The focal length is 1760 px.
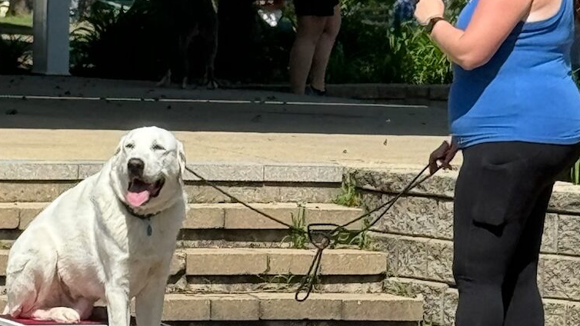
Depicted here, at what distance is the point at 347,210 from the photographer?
27.4ft

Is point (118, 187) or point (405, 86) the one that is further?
point (405, 86)

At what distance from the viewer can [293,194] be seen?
27.7 feet

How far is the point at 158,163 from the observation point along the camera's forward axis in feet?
20.5

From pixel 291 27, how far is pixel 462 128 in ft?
45.7

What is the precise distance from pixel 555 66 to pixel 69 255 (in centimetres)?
200

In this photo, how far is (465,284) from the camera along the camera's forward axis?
5927mm

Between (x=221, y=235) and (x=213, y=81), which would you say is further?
(x=213, y=81)

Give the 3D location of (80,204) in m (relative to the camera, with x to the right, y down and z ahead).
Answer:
(-0.79, 0.16, 6.68)

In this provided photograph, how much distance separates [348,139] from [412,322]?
2554 mm

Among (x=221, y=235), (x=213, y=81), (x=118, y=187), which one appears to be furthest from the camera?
(x=213, y=81)

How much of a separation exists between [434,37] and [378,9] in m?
28.6

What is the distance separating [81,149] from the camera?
30.7 ft

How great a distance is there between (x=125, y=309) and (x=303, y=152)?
3.18 meters

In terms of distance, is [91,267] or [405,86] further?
[405,86]

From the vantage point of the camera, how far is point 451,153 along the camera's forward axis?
6.18 m

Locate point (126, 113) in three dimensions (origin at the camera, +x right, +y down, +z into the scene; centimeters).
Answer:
(-115, -35, 1241)

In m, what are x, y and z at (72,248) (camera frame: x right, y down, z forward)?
(-0.82, 0.32, 6.63)

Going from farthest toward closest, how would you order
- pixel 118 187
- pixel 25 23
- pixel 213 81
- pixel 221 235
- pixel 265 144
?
pixel 25 23, pixel 213 81, pixel 265 144, pixel 221 235, pixel 118 187

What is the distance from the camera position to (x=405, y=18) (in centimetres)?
3106

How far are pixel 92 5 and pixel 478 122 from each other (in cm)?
1557

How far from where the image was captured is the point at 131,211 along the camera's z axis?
21.1ft

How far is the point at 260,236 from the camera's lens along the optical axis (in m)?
8.24
